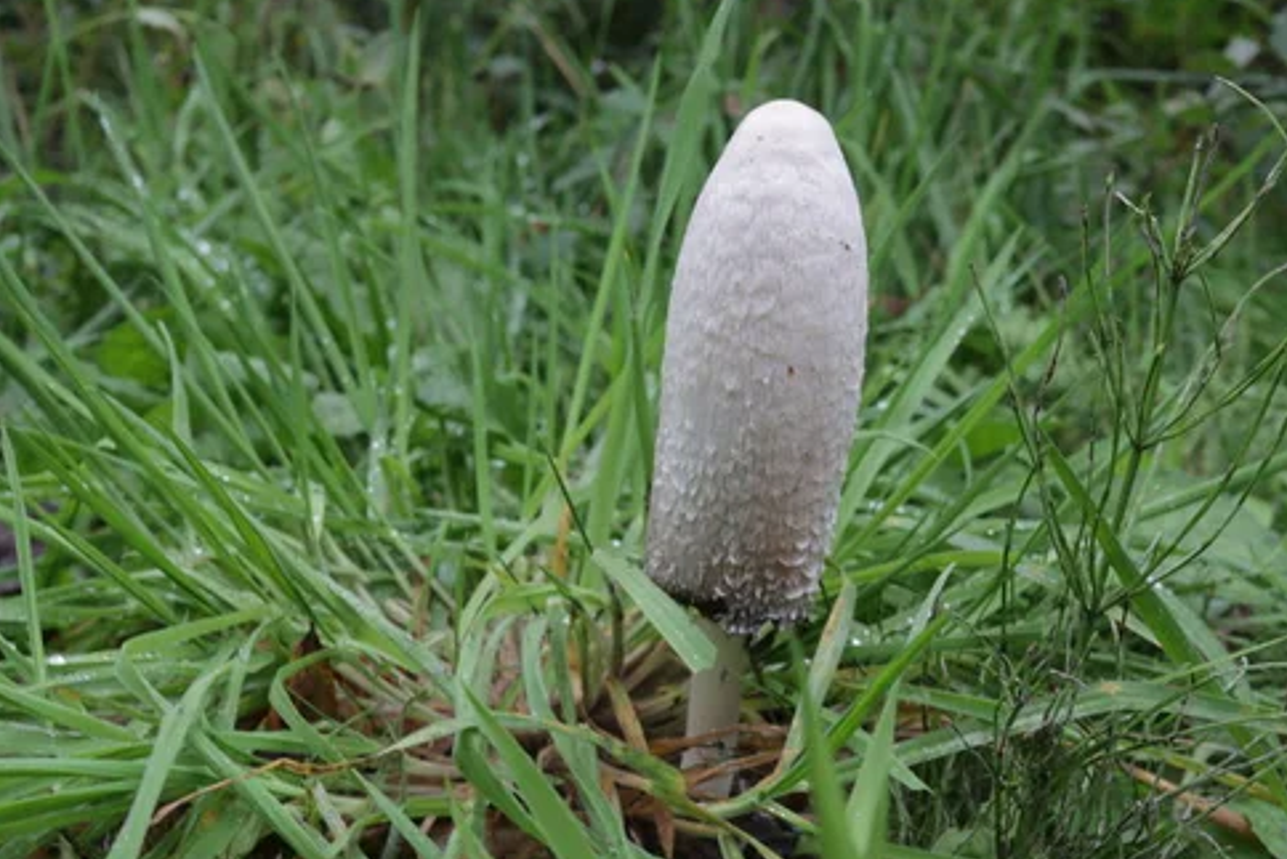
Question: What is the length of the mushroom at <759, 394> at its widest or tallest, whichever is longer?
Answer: 149mm.

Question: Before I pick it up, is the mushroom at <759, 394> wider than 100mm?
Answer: No.

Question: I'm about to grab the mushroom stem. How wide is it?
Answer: 13mm.

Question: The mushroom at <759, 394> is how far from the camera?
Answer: 522mm.

